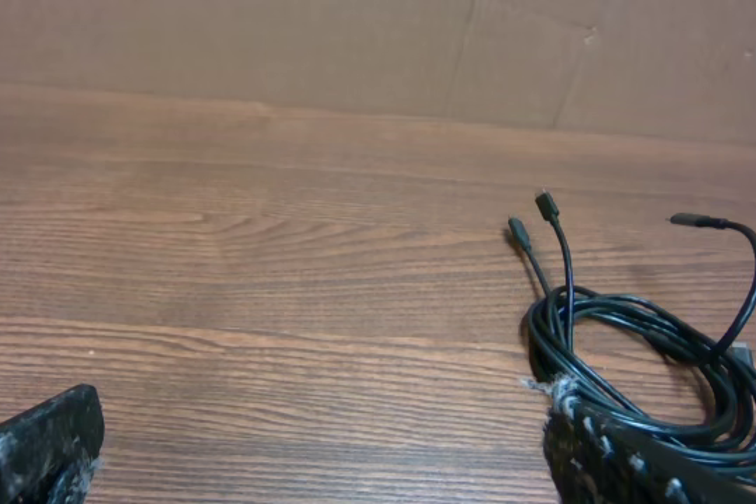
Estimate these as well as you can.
**Is the small plug seen at x=517, y=228 left or right of the robot hand?**
Right

**What's the z-distance of the small plug seen at x=517, y=228 from the camera?**
Roughly 15 inches

